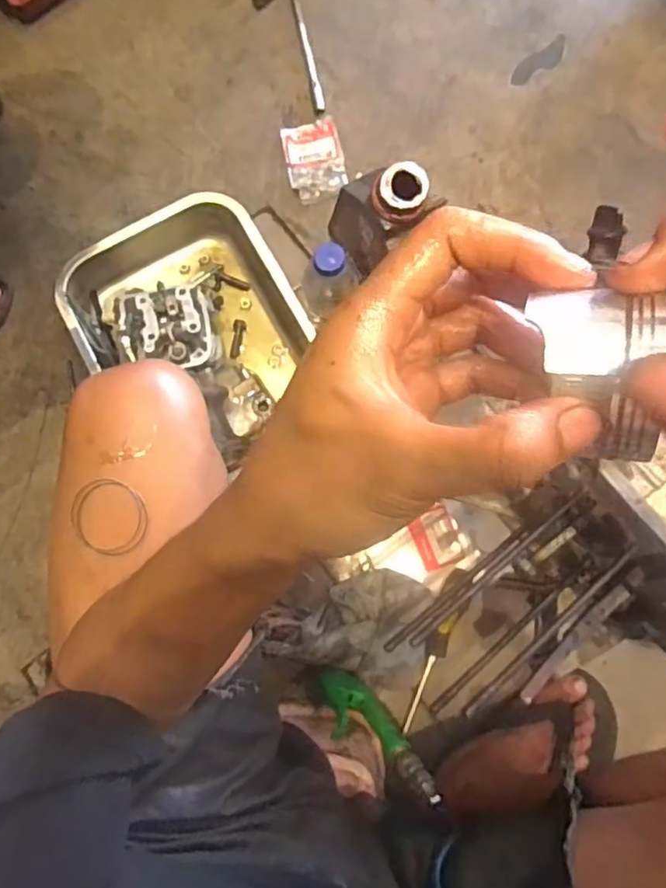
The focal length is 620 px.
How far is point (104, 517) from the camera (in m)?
0.422
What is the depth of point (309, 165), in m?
0.837
